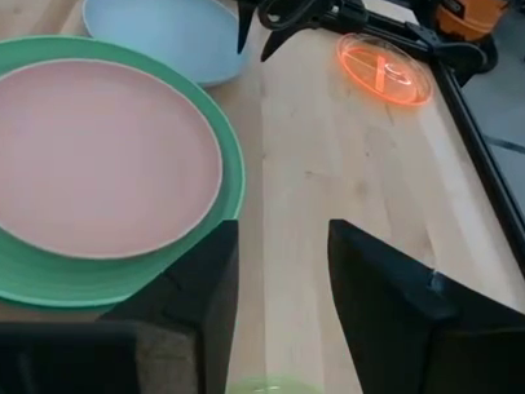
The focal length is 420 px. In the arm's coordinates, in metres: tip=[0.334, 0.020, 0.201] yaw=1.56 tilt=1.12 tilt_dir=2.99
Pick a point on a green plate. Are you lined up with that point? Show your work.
Green plate: at (30, 277)
Where the gripper would land if lowered straight down: below the picture
Gap right in the picture ≈ -0.089 m
Gap up in the picture ≈ 0.052 m
Picture right, in the arm's axes = (cos(yaw), sin(yaw)) = (cos(1.56), sin(1.56)) = (0.011, 1.000)
Picture up, in the arm's axes = (-sin(yaw), cos(yaw)) = (-1.000, 0.011)
Move = gap right × picture right + gap up × picture up = -0.089 × (0.011, 1.000) + 0.052 × (-1.000, 0.011) = (-0.053, -0.088) m
Goal = tip + move = (0.334, 0.020) + (-0.053, -0.088) = (0.281, -0.068) m
Length of the move = √((-0.053)² + (-0.088)²) = 0.103 m
Lined up (within 0.02 m)? 0.103 ≥ 0.02, so no
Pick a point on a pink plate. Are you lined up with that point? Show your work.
Pink plate: at (88, 155)
Where the gripper would land if lowered straight down: below the picture
Gap right in the picture ≈ -0.083 m
Gap up in the picture ≈ 0.163 m
Picture right, in the arm's axes = (cos(yaw), sin(yaw)) = (cos(1.56), sin(1.56)) = (0.011, 1.000)
Picture up, in the arm's axes = (-sin(yaw), cos(yaw)) = (-1.000, 0.011)
Move = gap right × picture right + gap up × picture up = -0.083 × (0.011, 1.000) + 0.163 × (-1.000, 0.011) = (-0.164, -0.081) m
Goal = tip + move = (0.334, 0.020) + (-0.164, -0.081) = (0.170, -0.061) m
Length of the move = √((-0.164)² + (-0.081)²) = 0.183 m
Lined up (within 0.02 m)? 0.183 ≥ 0.02, so no
